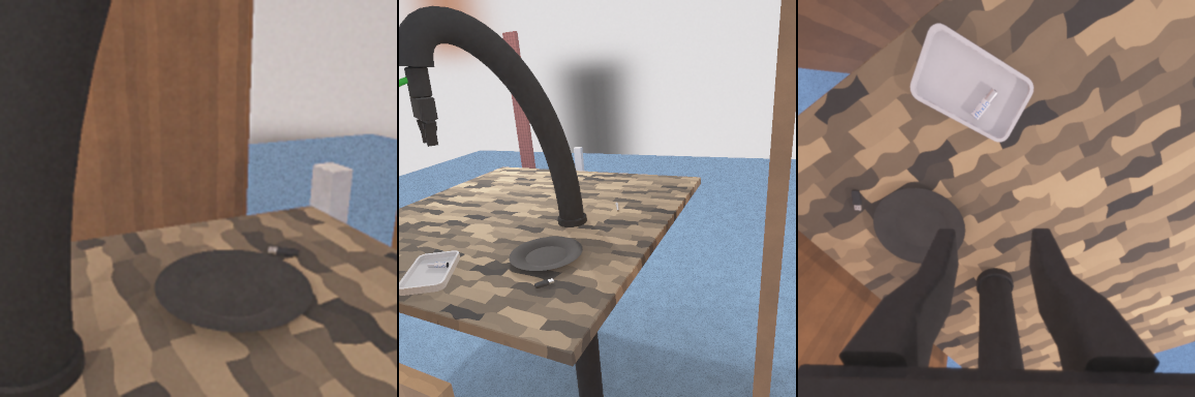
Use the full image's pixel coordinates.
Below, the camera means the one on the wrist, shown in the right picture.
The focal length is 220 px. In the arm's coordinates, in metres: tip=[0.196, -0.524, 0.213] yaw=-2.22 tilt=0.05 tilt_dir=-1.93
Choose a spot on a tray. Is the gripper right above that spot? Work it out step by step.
Tray: pixel (966, 83)
Where the gripper would land: (983, 133)
Error right in the picture ≈ -0.025 m
Error up in the picture ≈ 0.075 m
Picture right, in the arm's axes = (cos(yaw), sin(yaw)) = (cos(-2.22), sin(-2.22)) = (-0.605, -0.797)
Picture up, in the arm's axes = (-sin(yaw), cos(yaw)) = (0.797, -0.605)
Move = error right × picture right + error up × picture up = -0.025 × (-0.605, -0.797) + 0.075 × (0.797, -0.605) = (0.075, -0.025) m
Goal = tip + move = (0.196, -0.524) + (0.075, -0.025) = (0.271, -0.549) m
Distance to move = √(0.075² + (-0.025)²) = 0.079 m
Lined up (within 0.02 m)? 0.079 ≥ 0.02, so no
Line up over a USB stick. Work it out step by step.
USB stick: pixel (856, 199)
Where the gripper would land: (983, 133)
Error right in the picture ≈ -0.247 m
Error up in the picture ≈ -0.117 m
Picture right, in the arm's axes = (cos(yaw), sin(yaw)) = (cos(-2.22), sin(-2.22)) = (-0.605, -0.797)
Picture up, in the arm's axes = (-sin(yaw), cos(yaw)) = (0.797, -0.605)
Move = error right × picture right + error up × picture up = -0.247 × (-0.605, -0.797) + (-0.117) × (0.797, -0.605) = (0.056, 0.268) m
Goal = tip + move = (0.196, -0.524) + (0.056, 0.268) = (0.252, -0.256) m
Distance to move = √(0.056² + 0.268²) = 0.274 m
Lined up before moving (within 0.02 m)? 0.274 ≥ 0.02, so no
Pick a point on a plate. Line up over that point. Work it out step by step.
Plate: pixel (915, 221)
Where the gripper would land: (983, 133)
Error right in the picture ≈ -0.148 m
Error up in the picture ≈ -0.176 m
Picture right, in the arm's axes = (cos(yaw), sin(yaw)) = (cos(-2.22), sin(-2.22)) = (-0.605, -0.797)
Picture up, in the arm's axes = (-sin(yaw), cos(yaw)) = (0.797, -0.605)
Move = error right × picture right + error up × picture up = -0.148 × (-0.605, -0.797) + (-0.176) × (0.797, -0.605) = (-0.051, 0.224) m
Goal = tip + move = (0.196, -0.524) + (-0.051, 0.224) = (0.145, -0.300) m
Distance to move = √((-0.051)² + 0.224²) = 0.230 m
Lined up before moving (within 0.02 m)? 0.230 ≥ 0.02, so no
